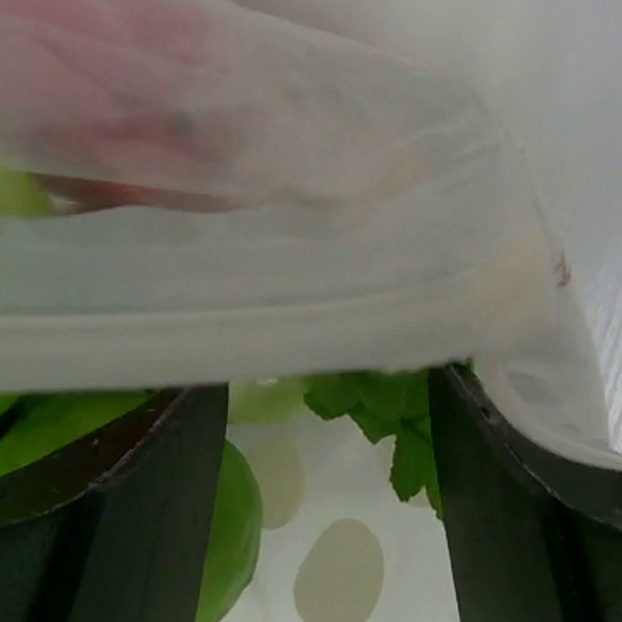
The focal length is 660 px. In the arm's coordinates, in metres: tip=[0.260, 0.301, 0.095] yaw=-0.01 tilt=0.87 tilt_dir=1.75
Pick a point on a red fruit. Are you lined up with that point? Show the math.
Red fruit: pixel (84, 69)
Where the gripper would land, going straight down: (343, 358)
Error right in the picture ≈ -0.078 m
Error up in the picture ≈ 0.078 m
Picture right, in the arm's axes = (cos(yaw), sin(yaw)) = (cos(-0.01), sin(-0.01)) = (1.000, -0.010)
Picture up, in the arm's axes = (-sin(yaw), cos(yaw)) = (0.010, 1.000)
Move = error right × picture right + error up × picture up = -0.078 × (1.000, -0.010) + 0.078 × (0.010, 1.000) = (-0.077, 0.079) m
Goal = tip + move = (0.260, 0.301) + (-0.077, 0.079) = (0.183, 0.380) m
Distance to move = √((-0.077)² + 0.079²) = 0.110 m
Lined up (within 0.02 m)? 0.110 ≥ 0.02, so no
